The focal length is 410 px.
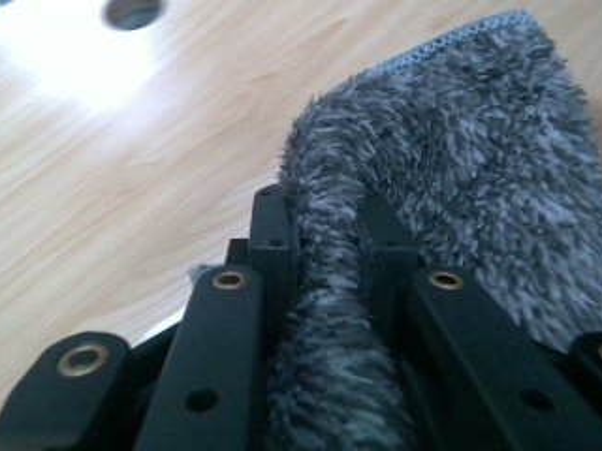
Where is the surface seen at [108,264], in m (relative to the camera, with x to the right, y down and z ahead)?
(-0.109, 0.022, 0.227)

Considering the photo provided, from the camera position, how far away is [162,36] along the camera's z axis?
0.303m

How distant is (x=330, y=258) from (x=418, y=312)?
0.026 m

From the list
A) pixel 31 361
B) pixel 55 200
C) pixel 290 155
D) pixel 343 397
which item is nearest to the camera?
pixel 343 397

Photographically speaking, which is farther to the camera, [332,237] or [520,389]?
[332,237]

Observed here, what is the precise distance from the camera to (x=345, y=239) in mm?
96

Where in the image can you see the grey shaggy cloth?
(475, 160)

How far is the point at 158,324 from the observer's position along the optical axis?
21.2 cm

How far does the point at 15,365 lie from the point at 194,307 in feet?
0.643

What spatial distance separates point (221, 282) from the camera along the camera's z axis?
0.256 ft

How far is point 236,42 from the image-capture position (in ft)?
0.975

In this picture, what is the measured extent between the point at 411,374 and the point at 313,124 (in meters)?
0.078

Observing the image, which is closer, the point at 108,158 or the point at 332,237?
the point at 332,237

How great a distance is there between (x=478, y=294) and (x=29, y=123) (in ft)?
1.001

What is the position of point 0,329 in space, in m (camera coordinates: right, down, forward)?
(-0.161, 0.056, 0.213)

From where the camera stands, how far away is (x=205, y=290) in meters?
0.074

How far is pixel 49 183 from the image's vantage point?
25.1 cm

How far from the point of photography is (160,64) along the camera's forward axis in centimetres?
29.1
